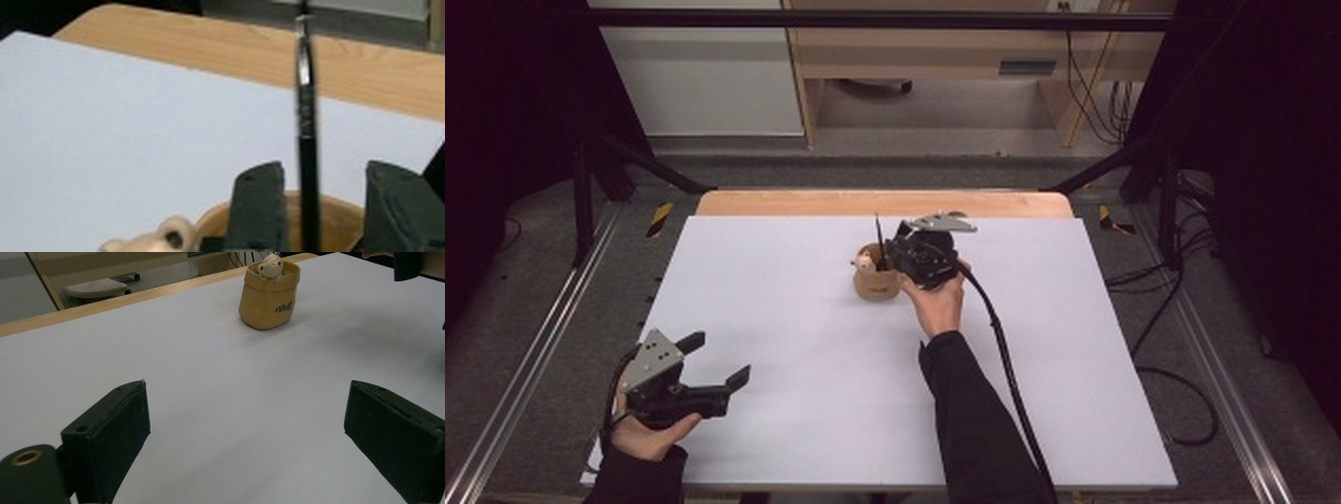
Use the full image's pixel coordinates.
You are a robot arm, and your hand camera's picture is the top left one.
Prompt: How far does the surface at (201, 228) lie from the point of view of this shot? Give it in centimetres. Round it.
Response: 17

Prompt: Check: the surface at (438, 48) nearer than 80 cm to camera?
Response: Nope

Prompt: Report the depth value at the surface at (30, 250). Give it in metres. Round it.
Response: 0.29

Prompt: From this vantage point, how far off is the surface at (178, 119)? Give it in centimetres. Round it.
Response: 35

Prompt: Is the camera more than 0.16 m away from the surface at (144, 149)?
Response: Yep

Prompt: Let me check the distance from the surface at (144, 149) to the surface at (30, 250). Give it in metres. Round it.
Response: 0.09

